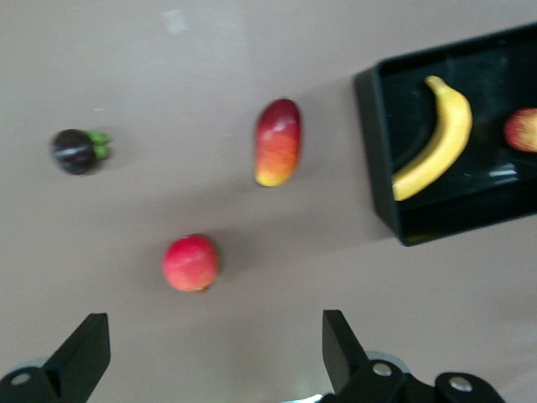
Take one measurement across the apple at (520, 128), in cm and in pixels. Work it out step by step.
Actual size ≈ 5.8 cm
Edges: (520, 109), (520, 150)
Size in the image = 150 − 109 = 41 px
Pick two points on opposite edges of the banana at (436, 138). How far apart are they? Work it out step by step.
Actual size ≈ 15.2 cm
Edges: (419, 192), (453, 89)
Size in the image = √((453 − 419)² + (192 − 89)²) = 108 px
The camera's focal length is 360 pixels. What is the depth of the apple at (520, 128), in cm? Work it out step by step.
Depth = focal length × actual size / size in the image = 360 × 5.8 / 41 = 50.9 cm
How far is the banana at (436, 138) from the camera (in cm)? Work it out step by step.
Depth = focal length × actual size / size in the image = 360 × 15.2 / 108 = 50.7 cm
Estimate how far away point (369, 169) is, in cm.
54.2
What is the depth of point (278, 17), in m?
0.49
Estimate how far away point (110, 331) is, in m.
0.58
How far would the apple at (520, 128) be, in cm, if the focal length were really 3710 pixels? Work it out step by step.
Depth = focal length × actual size / size in the image = 3710 × 5.8 / 41 = 524.8 cm
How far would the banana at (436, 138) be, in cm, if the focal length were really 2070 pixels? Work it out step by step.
Depth = focal length × actual size / size in the image = 2070 × 15.2 / 108 = 291.3 cm
